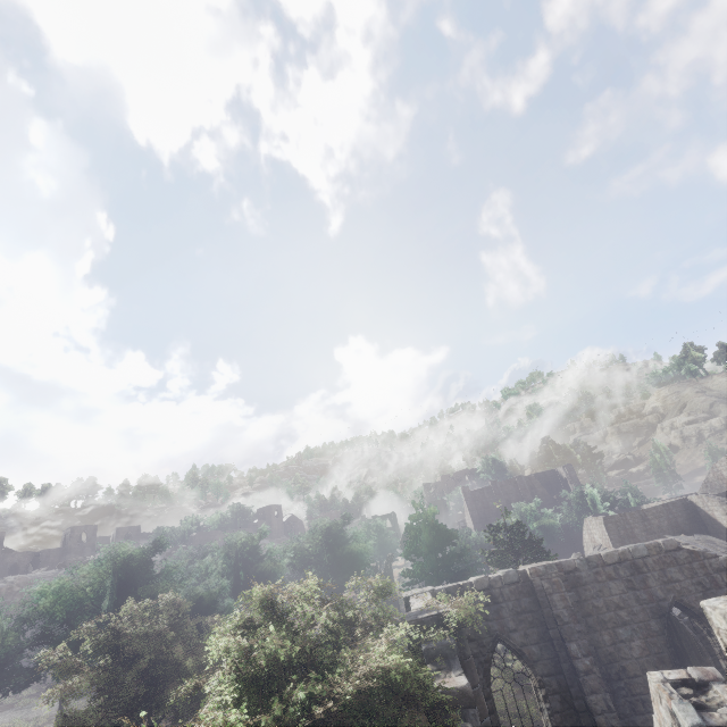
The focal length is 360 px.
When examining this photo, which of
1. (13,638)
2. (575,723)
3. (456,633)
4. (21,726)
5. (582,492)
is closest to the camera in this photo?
(456,633)

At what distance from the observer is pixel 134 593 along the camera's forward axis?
30.1 metres

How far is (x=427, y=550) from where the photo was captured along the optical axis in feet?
91.6

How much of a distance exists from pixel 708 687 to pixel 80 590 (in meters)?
38.3

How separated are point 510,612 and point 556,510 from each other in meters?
53.8

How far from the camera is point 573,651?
12.6 meters

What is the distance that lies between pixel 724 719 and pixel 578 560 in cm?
772

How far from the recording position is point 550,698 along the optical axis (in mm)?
12586

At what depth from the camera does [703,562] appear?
14016 millimetres

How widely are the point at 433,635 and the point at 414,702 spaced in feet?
5.19

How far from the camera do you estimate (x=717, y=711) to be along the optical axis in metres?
7.10

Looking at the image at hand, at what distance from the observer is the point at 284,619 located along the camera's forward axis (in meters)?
8.43

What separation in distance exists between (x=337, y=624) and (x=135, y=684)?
1506 centimetres

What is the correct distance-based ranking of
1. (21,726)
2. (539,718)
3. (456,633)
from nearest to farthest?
(456,633) → (539,718) → (21,726)

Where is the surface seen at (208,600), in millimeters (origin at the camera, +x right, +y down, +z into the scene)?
(-11784, 17999, 27625)

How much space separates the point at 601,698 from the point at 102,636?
23.0 m

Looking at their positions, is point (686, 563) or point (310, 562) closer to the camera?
point (686, 563)

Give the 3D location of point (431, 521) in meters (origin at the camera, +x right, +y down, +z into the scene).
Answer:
(5.59, 13.11, 30.08)

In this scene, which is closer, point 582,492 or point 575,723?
point 575,723

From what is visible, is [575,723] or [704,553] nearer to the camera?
[575,723]

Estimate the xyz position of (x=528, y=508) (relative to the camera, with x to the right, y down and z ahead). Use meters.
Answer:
(23.53, 20.62, 51.75)

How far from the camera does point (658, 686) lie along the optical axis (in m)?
7.73

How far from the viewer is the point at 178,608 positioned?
21891mm
